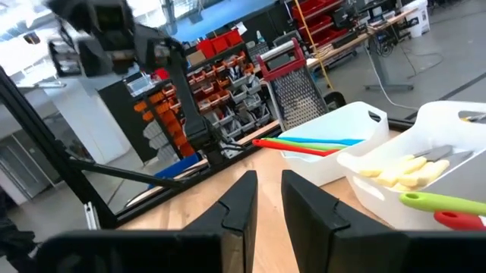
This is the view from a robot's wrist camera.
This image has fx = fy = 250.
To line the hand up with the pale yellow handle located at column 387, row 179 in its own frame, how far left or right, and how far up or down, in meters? You'd move 0.15 meters right and 0.08 meters down.
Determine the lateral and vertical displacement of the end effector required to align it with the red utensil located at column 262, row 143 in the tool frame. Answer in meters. Move the gripper 0.03 meters right and 0.13 meters down.
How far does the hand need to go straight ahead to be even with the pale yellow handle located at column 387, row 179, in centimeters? Around 14 centimeters to go.
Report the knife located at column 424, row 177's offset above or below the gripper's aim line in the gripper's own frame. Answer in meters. In the gripper's frame, the vertical correction needed to align with the knife located at column 424, row 177 is 0.07 meters down.
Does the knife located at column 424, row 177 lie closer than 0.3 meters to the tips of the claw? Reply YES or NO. YES
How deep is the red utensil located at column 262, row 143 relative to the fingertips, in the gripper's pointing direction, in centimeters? Something like 36 centimeters.
